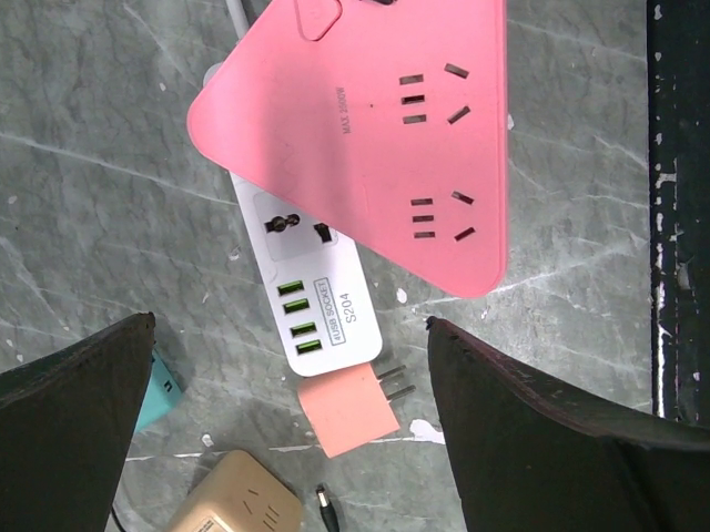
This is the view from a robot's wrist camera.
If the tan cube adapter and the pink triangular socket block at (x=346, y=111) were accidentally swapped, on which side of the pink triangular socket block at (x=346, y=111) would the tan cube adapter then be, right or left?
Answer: right
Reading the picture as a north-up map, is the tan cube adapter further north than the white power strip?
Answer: no
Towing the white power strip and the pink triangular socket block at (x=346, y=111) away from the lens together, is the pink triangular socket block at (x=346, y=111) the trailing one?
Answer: yes
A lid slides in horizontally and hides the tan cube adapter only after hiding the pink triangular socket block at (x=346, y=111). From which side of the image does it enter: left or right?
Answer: right
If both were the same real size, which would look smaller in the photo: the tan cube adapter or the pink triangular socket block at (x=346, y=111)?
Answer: the tan cube adapter
